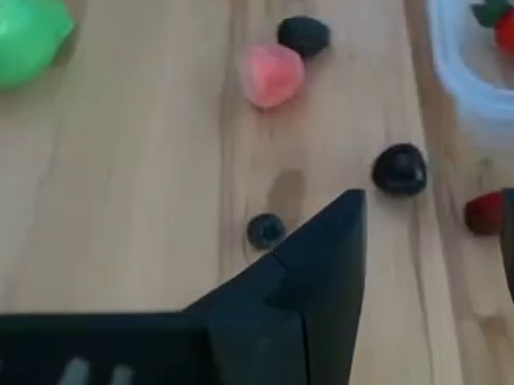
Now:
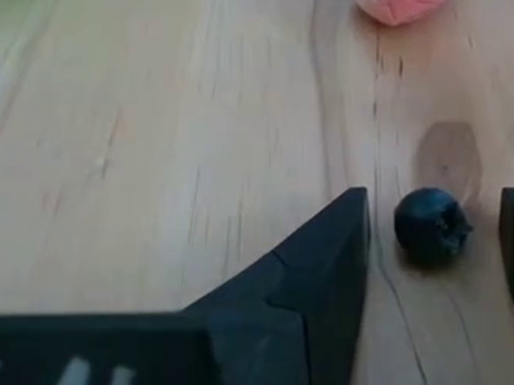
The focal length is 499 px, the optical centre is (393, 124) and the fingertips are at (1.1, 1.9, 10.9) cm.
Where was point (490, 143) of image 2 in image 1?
[312, 182]
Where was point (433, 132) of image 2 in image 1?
[282, 176]
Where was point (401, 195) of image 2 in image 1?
[252, 217]
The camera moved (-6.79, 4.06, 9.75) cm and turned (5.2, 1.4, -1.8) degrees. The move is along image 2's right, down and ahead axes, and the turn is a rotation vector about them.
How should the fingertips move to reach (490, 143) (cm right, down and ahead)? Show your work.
Match in image 1: (312, 182)
Lens distortion: small
Corrected for the turn = (312, 182) rotated by (-5.2, -1.4, 1.8) degrees = (296, 226)
Disparity in x = 296 - 490 = -194 px
Pixels from centre = 296 - 393 = -97 px
Depth = (focal length * move right - pixels from centre * move ahead) / disparity = (499 * (-6.79) - (-97) * 9.75) / (-194) = (-3388.21 - (-945.75)) / (-194) = -2442.46 / (-194) = 12.6 cm
Right of the camera = (x - centre x) * depth / focal length = (490 - 393) * 12.6 / 499 = 2.4 cm
Down from the camera = (y - centre y) * depth / focal length = (143 - 124) * 12.6 / 499 = 0.5 cm
From the fingertips = (right, down, depth) - fingertips = (2.4, 0.5, 12.6) - (1.1, 1.9, 10.9) = (1.3, -1.4, 1.7) cm
Between the fingers? no
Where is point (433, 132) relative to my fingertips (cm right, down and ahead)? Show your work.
Match in image 1: (282, 176)
Lens distortion: small
Corrected for the turn = (282, 176) rotated by (-5.2, -1.4, 1.8) degrees = (265, 219)
Disparity in x = 265 - 433 = -168 px
Pixels from centre = 265 - 393 = -128 px
Depth = (focal length * move right - pixels from centre * move ahead) / disparity = (499 * (-6.79) - (-128) * 9.75) / (-168) = (-3388.21 - (-1248)) / (-168) = -2140.21 / (-168) = 12.7 cm
Right of the camera = (x - centre x) * depth / focal length = (433 - 393) * 12.7 / 499 = 1.0 cm
Down from the camera = (y - centre y) * depth / focal length = (132 - 124) * 12.7 / 499 = 0.2 cm
From the fingertips = (right, down, depth) - fingertips = (1.0, 0.2, 12.7) - (1.1, 1.9, 10.9) = (-0.1, -1.7, 1.8) cm
Between the fingers? no
